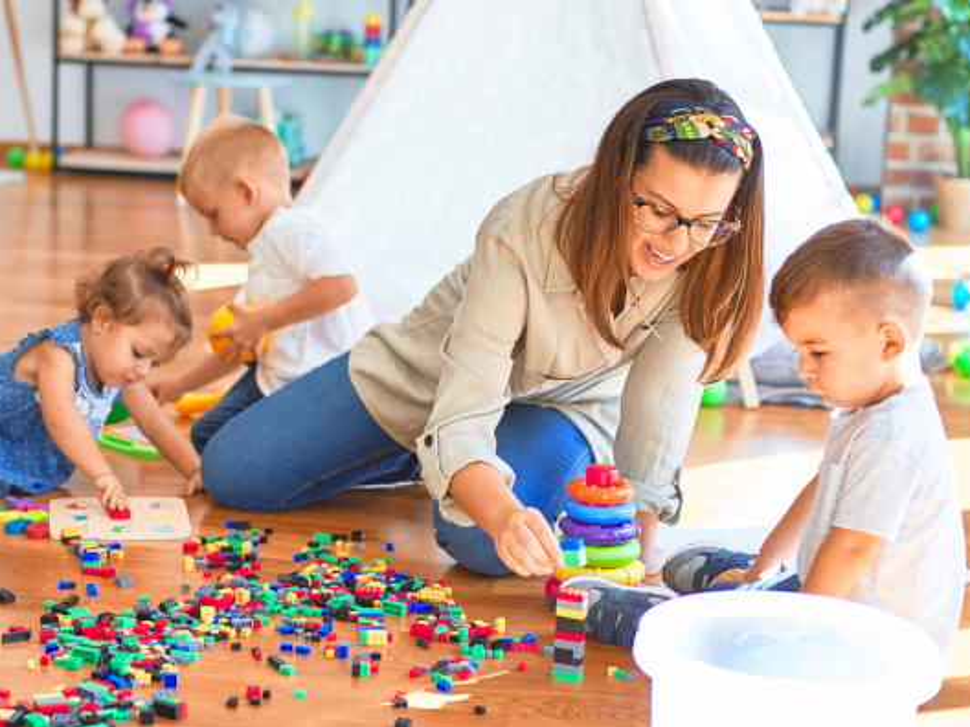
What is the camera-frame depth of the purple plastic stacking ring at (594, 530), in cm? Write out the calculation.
Edge pixels: (559, 527), (638, 535)
Physical size across the line of sight ≈ 9.1 cm
Apparent size = sqrt((638 - 559)^2 + (535 - 527)^2) = 79 px
Focal length ≈ 1670 px
Distance from the camera = focal length * physical size / apparent size = 1670 * 9.1 / 79 = 192.4 cm
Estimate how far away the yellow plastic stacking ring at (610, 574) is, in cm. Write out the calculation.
Edge pixels: (552, 578), (645, 570)
Physical size across the line of sight ≈ 11.1 cm
Apparent size = sqrt((645 - 552)^2 + (578 - 570)^2) = 93 px
Distance from the camera = focal length * physical size / apparent size = 1670 * 11.1 / 93 = 199.3 cm
